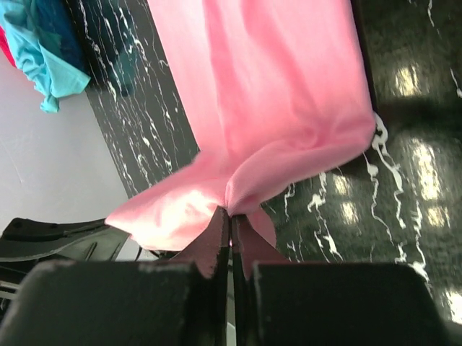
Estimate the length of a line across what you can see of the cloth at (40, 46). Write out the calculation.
Physical size ≈ 10.3 cm
Opposite edges: (16, 65), (57, 35)
Size in the image = sqrt((57 - 16)^2 + (65 - 35)^2) = 51 px
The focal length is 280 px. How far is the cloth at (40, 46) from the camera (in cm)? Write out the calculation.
Distance = focal length * physical size / size in the image = 280 * 10.3 / 51 = 56.5 cm
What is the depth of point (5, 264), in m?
0.251
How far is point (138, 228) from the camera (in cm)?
22.9
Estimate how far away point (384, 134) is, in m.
0.164
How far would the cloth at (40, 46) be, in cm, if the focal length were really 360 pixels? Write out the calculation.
Distance = focal length * physical size / size in the image = 360 * 10.3 / 51 = 72.7 cm
